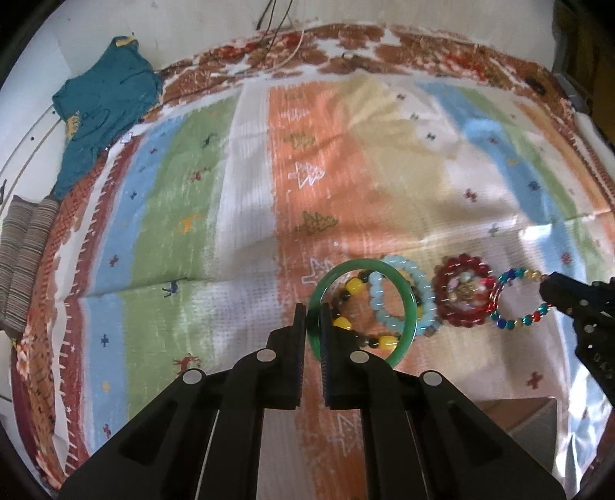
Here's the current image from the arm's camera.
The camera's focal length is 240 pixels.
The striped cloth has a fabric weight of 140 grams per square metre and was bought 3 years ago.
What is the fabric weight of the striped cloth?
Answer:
140 grams per square metre
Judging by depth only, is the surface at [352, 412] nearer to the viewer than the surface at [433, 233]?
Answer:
Yes
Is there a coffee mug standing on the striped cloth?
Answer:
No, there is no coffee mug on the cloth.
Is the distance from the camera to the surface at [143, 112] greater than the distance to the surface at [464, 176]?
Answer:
Yes
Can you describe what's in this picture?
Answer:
Black robot grippers reach over a colourful striped cloth, with a smooth green ring at the jaws and several beaded bracelets lying nearby.
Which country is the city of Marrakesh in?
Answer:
Marrakesh is in Morocco.
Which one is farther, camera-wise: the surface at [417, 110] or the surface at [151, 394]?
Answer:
The surface at [417, 110]
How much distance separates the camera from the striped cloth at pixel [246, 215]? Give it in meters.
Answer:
Around 0.244m
